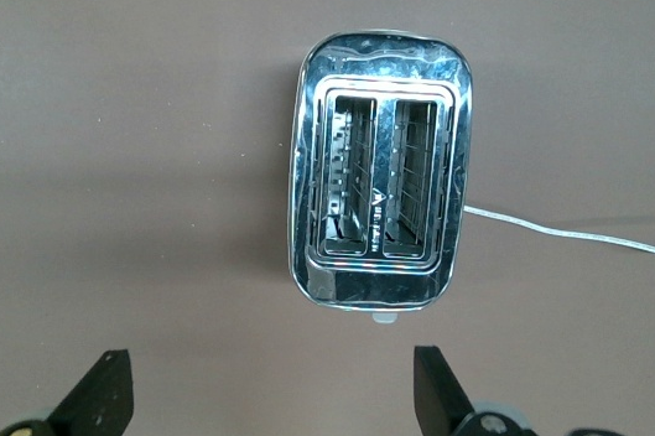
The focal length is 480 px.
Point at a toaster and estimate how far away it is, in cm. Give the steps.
Position in the image: (384, 186)
Edge pixels: (366, 310), (390, 31)
Apparent span = √((390 − 366)² + (310 − 31)²) = 280 px
Physical span ≈ 24.7 cm
Distance = focal length × physical span ÷ apparent span = 480 × 24.7 ÷ 280 = 42.3 cm
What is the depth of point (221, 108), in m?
0.58
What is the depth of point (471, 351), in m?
0.63
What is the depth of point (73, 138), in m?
0.59
